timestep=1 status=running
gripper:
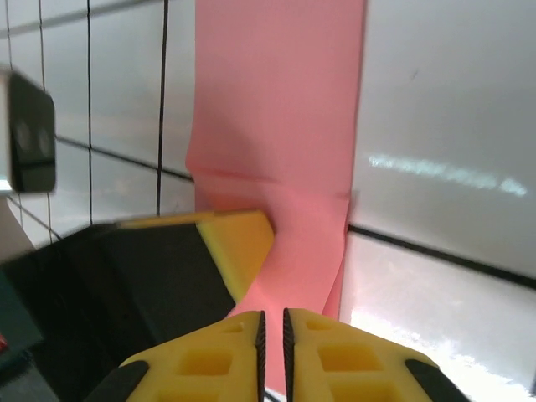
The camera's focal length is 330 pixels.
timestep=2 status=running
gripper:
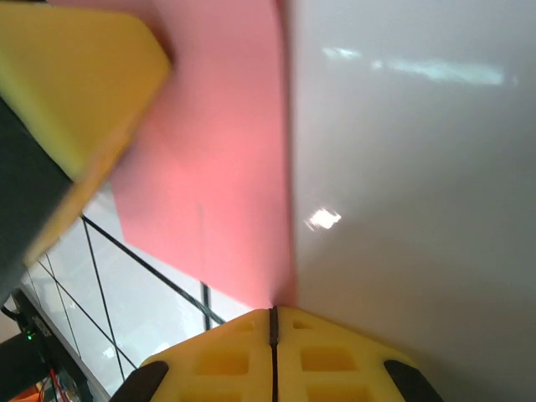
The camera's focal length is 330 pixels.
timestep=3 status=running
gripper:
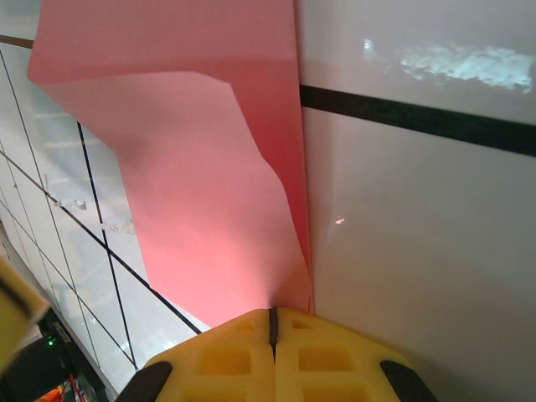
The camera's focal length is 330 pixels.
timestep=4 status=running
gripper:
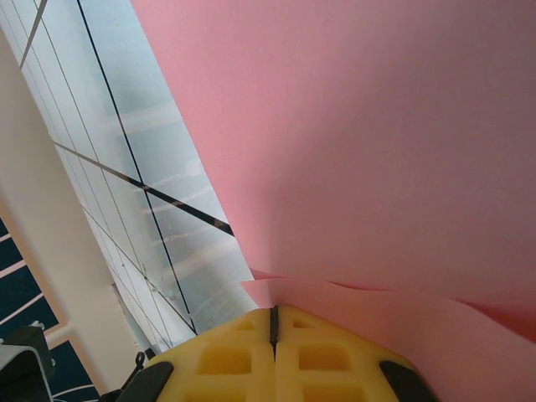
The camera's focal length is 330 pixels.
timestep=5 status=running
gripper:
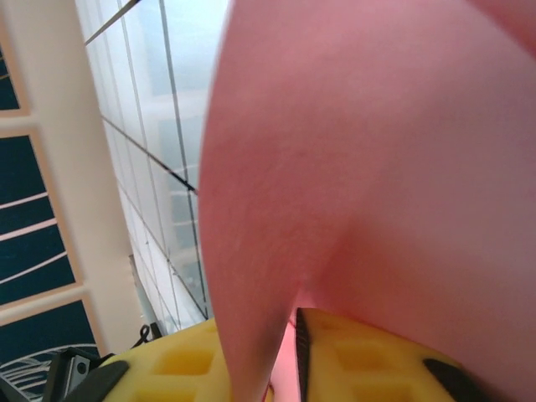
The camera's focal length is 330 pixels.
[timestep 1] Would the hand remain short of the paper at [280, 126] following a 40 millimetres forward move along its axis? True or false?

true

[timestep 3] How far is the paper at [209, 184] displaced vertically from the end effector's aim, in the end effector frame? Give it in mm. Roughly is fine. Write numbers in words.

thirty-six millimetres up

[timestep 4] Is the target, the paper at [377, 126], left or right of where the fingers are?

right

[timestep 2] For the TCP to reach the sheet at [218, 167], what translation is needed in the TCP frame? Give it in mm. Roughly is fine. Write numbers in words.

sixteen millimetres left; forty-one millimetres up; seventeen millimetres forward

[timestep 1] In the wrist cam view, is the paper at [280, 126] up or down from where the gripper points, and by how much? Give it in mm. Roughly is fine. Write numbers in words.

thirty-eight millimetres up

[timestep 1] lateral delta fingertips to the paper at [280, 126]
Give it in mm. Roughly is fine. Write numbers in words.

three millimetres right

